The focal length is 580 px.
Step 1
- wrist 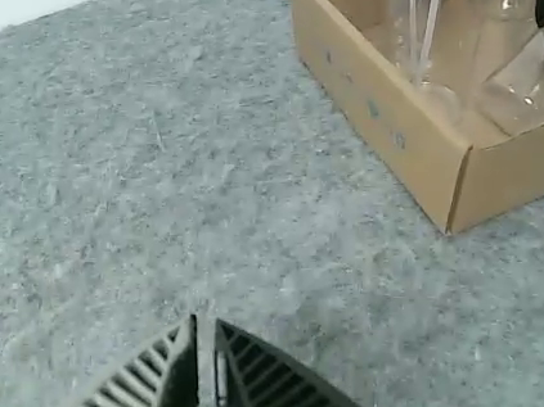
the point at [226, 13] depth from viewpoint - 15 in
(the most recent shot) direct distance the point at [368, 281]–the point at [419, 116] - 3 in
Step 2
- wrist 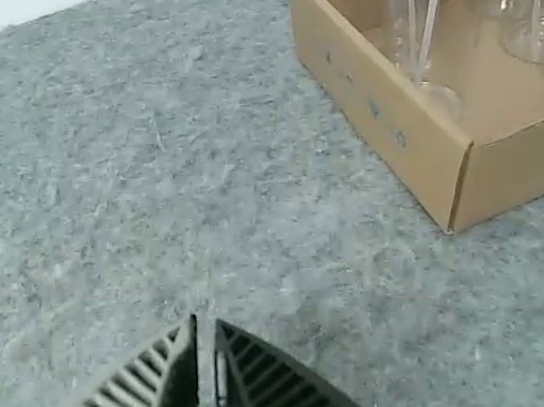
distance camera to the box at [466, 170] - 8 in
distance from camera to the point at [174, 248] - 10 in
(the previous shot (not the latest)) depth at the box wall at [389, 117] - 10 in
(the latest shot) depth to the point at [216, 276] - 9 in
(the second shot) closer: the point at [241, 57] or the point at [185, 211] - the point at [185, 211]
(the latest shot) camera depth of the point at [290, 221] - 10 in
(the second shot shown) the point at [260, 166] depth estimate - 11 in
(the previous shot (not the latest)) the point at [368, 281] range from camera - 9 in
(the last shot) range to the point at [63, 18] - 16 in
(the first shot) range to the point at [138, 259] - 10 in
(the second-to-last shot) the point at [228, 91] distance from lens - 13 in
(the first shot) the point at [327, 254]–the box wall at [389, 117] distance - 3 in
